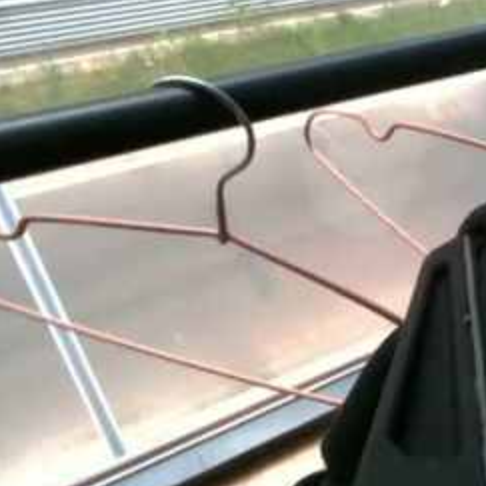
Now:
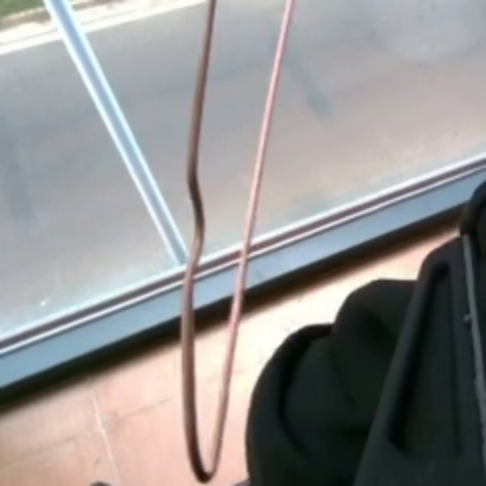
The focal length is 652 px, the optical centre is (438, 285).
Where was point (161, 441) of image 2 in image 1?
out of view
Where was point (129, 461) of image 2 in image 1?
out of view
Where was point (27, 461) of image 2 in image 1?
out of view
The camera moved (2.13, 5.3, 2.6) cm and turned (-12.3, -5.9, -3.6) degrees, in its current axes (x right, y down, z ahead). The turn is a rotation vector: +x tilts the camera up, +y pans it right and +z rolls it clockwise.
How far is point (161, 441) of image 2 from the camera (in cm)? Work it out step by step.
Match in image 1: out of view, so can't triangulate
Depth ≈ 110.2 cm
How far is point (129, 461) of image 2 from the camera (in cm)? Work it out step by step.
Match in image 1: out of view, so can't triangulate
Depth ≈ 108.0 cm
